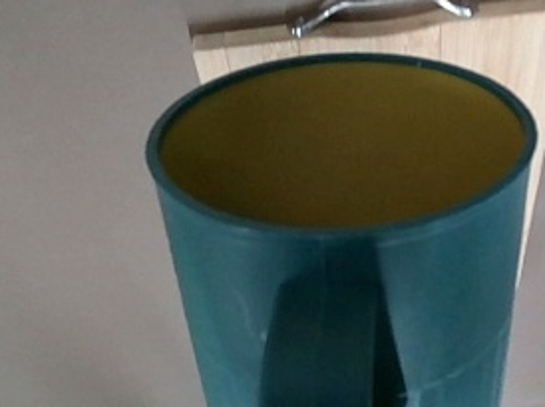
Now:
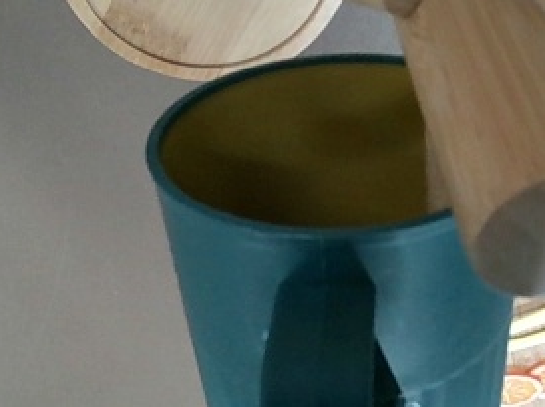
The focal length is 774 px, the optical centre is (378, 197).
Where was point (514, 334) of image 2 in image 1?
hidden
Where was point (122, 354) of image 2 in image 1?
out of view
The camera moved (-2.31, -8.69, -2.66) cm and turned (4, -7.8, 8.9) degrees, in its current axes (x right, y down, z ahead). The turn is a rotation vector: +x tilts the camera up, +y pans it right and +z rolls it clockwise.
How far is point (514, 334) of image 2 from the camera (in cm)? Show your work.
Match in image 1: hidden, so can't triangulate
Depth by eye ≈ 60.0 cm
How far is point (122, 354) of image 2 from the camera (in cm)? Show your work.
Match in image 1: out of view, so can't triangulate
Depth by eye ≈ 57.6 cm
